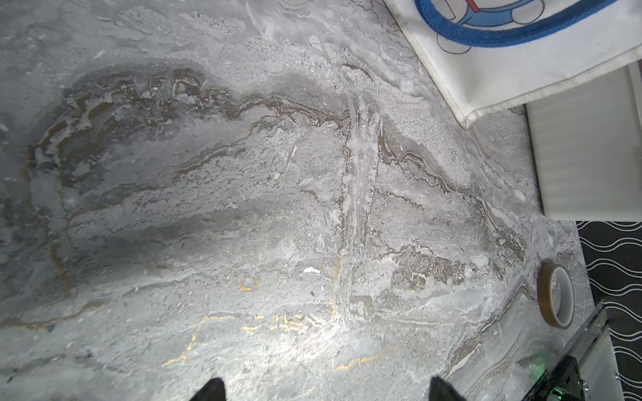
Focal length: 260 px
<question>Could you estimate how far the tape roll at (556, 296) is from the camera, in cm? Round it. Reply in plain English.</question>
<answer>From the viewpoint of this photo, the tape roll at (556, 296) is 42 cm away.</answer>
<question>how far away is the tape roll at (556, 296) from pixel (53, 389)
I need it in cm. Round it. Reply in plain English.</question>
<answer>The estimated distance from the tape roll at (556, 296) to pixel (53, 389) is 61 cm.</answer>
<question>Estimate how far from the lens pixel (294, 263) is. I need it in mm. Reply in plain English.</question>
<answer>Relative to the camera, pixel (294, 263) sits at a depth of 210 mm.</answer>
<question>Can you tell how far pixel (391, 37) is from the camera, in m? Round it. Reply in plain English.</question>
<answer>The camera is separated from pixel (391, 37) by 0.25 m.</answer>
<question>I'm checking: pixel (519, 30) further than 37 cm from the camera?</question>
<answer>No.</answer>
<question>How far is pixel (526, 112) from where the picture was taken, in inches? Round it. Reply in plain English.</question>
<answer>Relative to the camera, pixel (526, 112) sits at a depth of 15 in.</answer>
